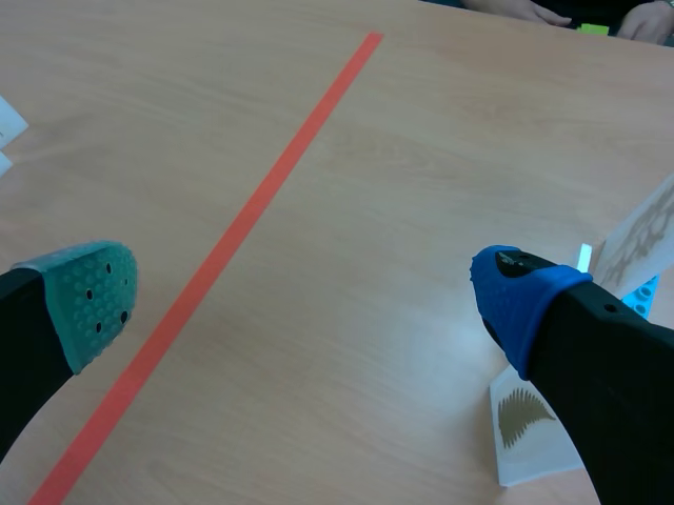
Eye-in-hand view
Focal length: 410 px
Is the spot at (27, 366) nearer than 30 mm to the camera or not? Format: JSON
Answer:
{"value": false}
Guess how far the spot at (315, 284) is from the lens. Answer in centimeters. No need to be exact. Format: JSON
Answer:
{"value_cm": 35}
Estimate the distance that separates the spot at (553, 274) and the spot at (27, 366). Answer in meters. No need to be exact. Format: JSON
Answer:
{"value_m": 0.11}
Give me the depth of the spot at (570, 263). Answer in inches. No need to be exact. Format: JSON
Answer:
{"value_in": 14}
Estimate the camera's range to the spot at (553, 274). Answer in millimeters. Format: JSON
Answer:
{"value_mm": 85}
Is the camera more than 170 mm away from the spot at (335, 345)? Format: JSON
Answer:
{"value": true}
